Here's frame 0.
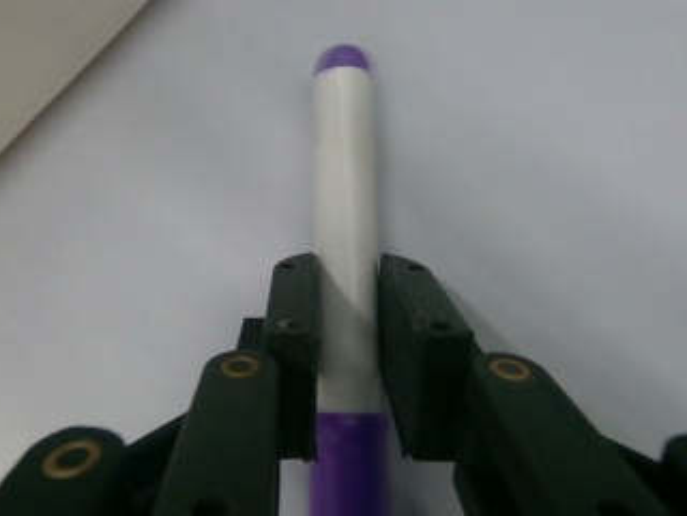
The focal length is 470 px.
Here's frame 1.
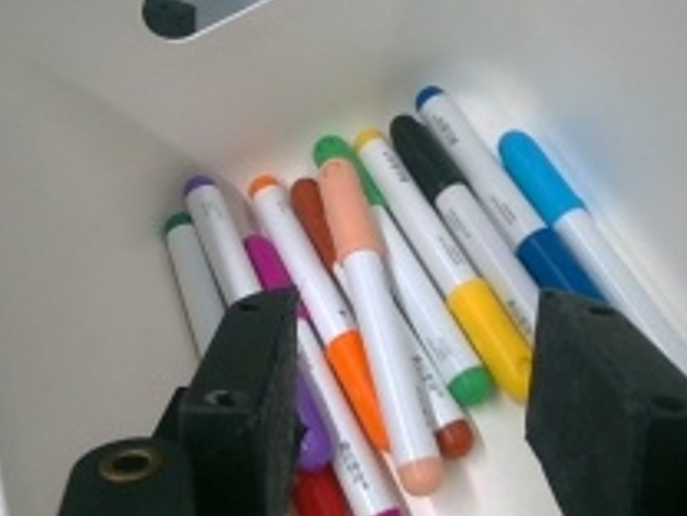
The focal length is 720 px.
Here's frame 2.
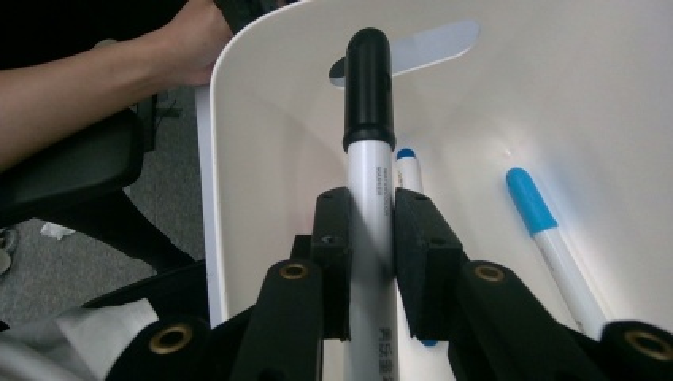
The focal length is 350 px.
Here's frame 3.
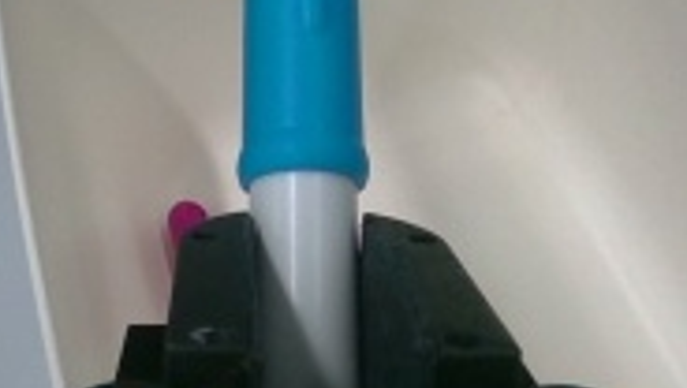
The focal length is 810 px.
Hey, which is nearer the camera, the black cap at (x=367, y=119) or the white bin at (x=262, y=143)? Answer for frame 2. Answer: black cap
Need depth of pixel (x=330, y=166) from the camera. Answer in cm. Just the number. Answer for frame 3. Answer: 9.6
